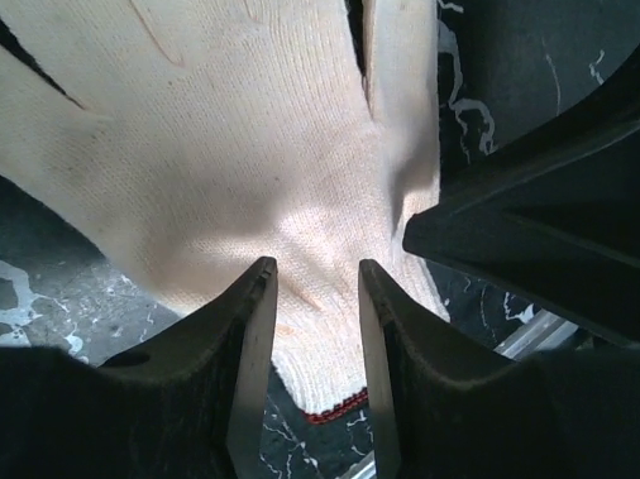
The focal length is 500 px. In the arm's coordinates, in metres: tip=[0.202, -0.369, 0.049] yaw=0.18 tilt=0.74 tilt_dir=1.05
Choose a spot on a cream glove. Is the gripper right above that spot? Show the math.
Cream glove: at (215, 135)
Spot straight below the gripper: (280, 240)
Error right in the image ≈ -0.020 m
Error up in the image ≈ 0.037 m
Image right, in the arm's axes = (cos(yaw), sin(yaw)) = (cos(0.18), sin(0.18)) = (0.984, 0.179)
Image up, in the arm's axes = (-sin(yaw), cos(yaw)) = (-0.179, 0.984)
Move = error right × image right + error up × image up = -0.020 × (0.984, 0.179) + 0.037 × (-0.179, 0.984) = (-0.026, 0.033) m
Target = tip + move = (0.202, -0.369) + (-0.026, 0.033) = (0.176, -0.336) m
Distance to move = √((-0.026)² + 0.033²) = 0.042 m
Lined up (within 0.02 m)? 0.042 ≥ 0.02, so no
